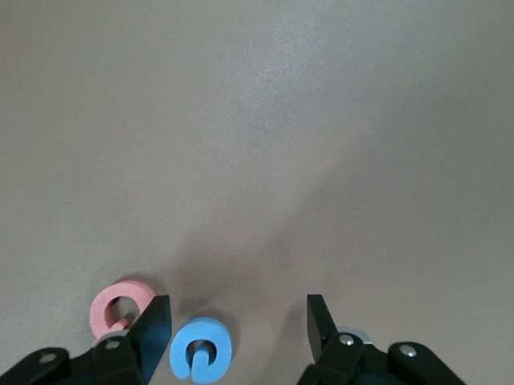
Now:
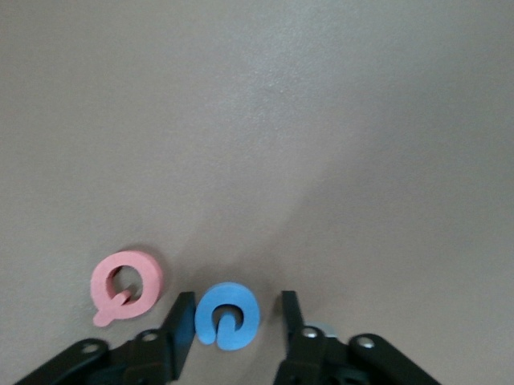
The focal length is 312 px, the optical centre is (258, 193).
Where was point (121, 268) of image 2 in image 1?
[119, 298]
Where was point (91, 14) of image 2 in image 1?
[98, 54]
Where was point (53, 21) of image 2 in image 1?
[61, 60]
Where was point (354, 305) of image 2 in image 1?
hidden
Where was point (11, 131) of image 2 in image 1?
[18, 164]
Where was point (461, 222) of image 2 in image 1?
[444, 257]
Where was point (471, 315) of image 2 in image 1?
[451, 347]
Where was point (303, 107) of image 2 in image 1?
[296, 146]
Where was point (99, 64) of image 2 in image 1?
[104, 101]
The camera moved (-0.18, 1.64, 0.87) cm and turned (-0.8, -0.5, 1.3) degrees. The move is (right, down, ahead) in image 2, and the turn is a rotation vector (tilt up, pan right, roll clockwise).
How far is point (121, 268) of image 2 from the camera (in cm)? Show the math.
In image 1: (119, 298)
Lens distortion: small
With the camera's turn undone = (119, 298) rotated by (0.8, 0.5, -1.3) degrees = (125, 296)
Disparity in y = 296 − 268 = 28 px
Pixels from centre = 296 − 193 = 103 px
Depth = (focal length × move down − pixels from centre × move ahead) / disparity = (312 × 1.64 − 103 × 0.87) / 28 = (511.68 − 89.61) / 28 = 422.07 / 28 = 15.1 cm
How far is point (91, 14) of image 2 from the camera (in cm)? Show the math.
In image 1: (98, 54)
Lens distortion: small
With the camera's turn undone = (98, 54) rotated by (0.8, 0.5, -1.3) degrees = (97, 53)
Disparity in y = 53 − 14 = 39 px
Pixels from centre = 53 − 193 = -140 px
Depth = (focal length × move down − pixels from centre × move ahead) / disparity = (312 × 1.64 − (-140) × 0.87) / 39 = (511.68 − (-121.8)) / 39 = 633.48 / 39 = 16.2 cm
